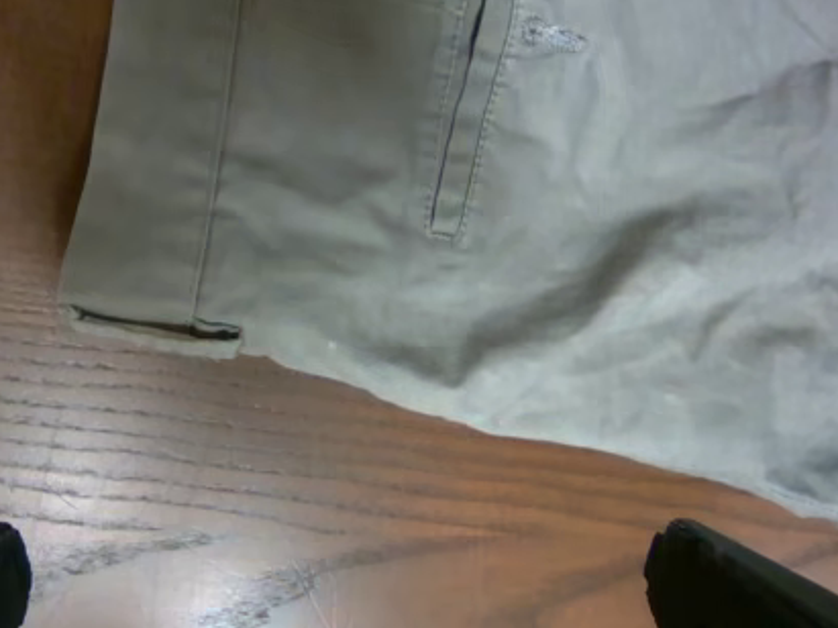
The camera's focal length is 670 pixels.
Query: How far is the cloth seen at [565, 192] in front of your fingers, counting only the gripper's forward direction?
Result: 0.160 metres.
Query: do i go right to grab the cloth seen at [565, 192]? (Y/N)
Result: Y.
